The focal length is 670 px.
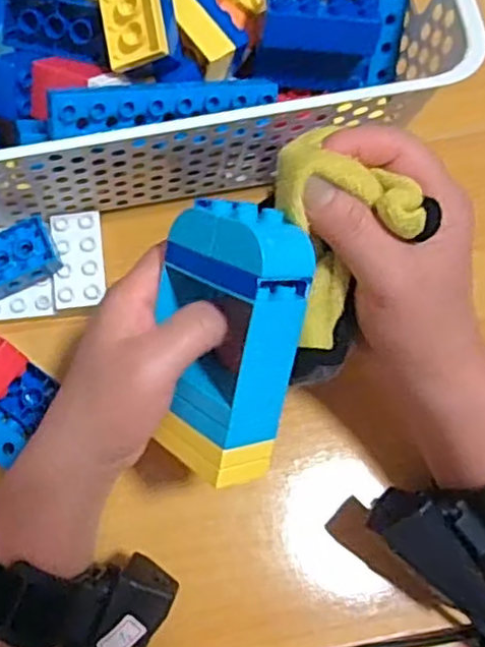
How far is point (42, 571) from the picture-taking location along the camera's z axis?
11.94 inches

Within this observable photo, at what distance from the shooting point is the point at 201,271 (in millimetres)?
299

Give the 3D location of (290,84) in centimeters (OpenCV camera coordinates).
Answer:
(2.7, -14.9, 42.8)

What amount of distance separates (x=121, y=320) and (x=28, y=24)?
201 millimetres

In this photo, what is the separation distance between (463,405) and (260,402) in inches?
3.96

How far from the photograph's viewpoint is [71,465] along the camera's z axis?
1.004 ft

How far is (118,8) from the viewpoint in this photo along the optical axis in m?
0.36

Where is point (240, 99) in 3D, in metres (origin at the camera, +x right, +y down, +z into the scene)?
(-0.003, -0.123, 0.371)

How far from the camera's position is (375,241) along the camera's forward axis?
0.994ft

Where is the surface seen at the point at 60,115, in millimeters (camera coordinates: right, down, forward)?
(-94, -107, 333)

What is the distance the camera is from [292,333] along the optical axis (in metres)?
0.30

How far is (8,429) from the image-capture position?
0.36 meters

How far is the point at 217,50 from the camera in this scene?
0.38 m

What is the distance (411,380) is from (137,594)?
168 millimetres

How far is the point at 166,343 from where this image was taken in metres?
0.29

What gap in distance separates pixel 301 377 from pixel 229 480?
0.08 metres
